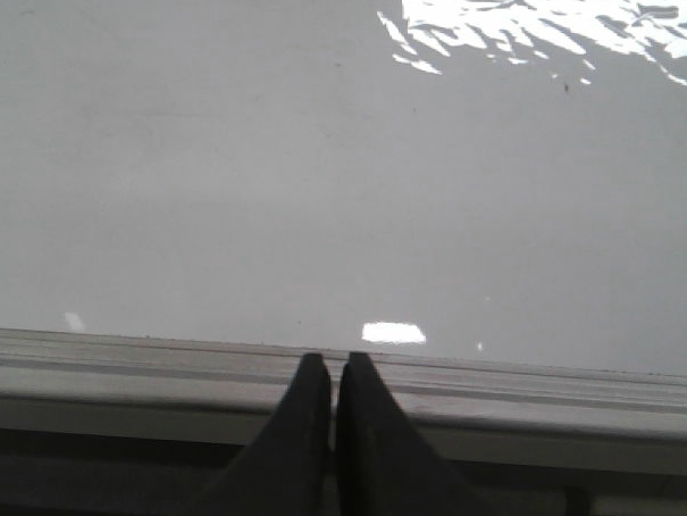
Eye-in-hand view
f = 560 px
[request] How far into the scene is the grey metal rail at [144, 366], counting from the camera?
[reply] ~172 millimetres
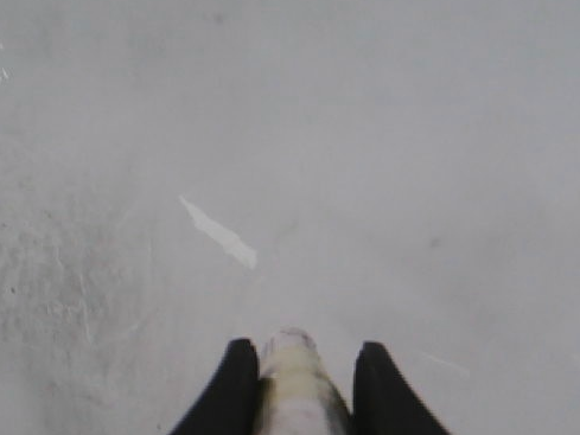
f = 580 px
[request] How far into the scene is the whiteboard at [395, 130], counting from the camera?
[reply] ~239 millimetres
